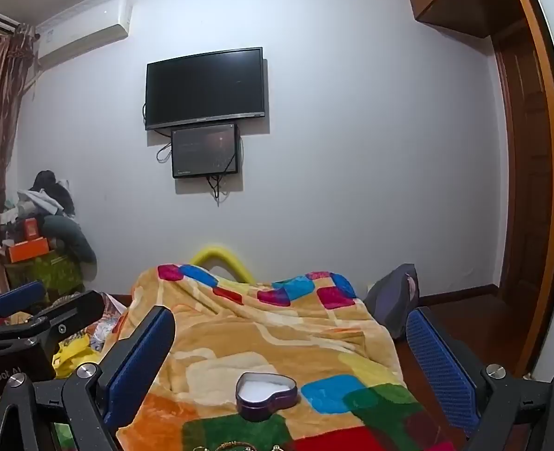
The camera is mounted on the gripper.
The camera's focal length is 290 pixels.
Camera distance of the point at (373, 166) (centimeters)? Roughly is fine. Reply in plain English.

Measured from the camera, the point at (373, 166) is 165 cm away.

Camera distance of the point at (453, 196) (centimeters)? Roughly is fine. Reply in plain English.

Measured from the camera, the point at (453, 196) is 168 cm away.

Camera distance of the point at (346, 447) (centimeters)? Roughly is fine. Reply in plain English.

Measured from the camera, the point at (346, 447) is 28 cm away.

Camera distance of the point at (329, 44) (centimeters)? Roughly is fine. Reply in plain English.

Measured from the camera, the point at (329, 44) is 151 cm away.

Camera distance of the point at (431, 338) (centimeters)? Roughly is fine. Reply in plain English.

Measured from the camera, the point at (431, 338) is 9 cm away.

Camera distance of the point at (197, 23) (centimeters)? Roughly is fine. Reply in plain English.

Measured from the camera, the point at (197, 23) is 148 cm away.

